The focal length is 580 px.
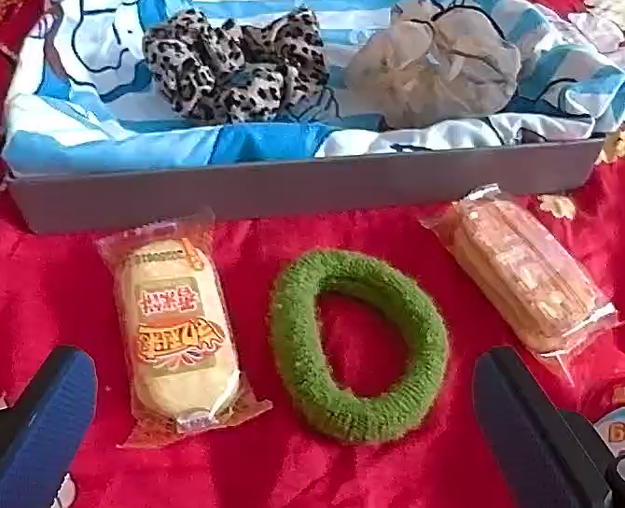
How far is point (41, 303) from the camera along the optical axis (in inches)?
9.23

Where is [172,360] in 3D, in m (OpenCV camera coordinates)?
(-0.051, 0.040, 0.206)

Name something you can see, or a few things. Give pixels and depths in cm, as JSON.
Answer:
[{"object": "yellow snack pack", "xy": [178, 330], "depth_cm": 21.4}, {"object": "green scrunchie", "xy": [357, 345], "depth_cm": 23.3}, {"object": "beige scrunchie", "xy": [435, 68], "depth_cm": 27.4}, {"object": "leopard scrunchie", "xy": [239, 68], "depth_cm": 29.8}, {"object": "grey tray", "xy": [299, 194], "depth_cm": 26.6}, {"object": "orange snack pack", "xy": [523, 274], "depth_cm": 22.9}]

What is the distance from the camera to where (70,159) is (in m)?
0.225

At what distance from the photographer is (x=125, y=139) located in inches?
9.09

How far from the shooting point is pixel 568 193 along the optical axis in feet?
0.968

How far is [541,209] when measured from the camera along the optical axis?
0.932 ft

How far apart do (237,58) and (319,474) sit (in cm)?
21.6

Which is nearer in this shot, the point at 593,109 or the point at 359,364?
the point at 359,364

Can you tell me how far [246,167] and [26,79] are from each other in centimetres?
12.4

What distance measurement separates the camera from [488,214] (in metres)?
0.250

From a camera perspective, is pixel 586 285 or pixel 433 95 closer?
pixel 586 285

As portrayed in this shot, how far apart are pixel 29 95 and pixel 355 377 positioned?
0.613 ft

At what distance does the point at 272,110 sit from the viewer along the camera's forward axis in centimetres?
28.6

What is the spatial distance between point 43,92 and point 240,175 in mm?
116

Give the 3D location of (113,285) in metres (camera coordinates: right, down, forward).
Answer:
(-0.088, 0.015, 0.245)

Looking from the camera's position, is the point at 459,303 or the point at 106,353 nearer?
the point at 106,353

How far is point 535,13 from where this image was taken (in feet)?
1.010
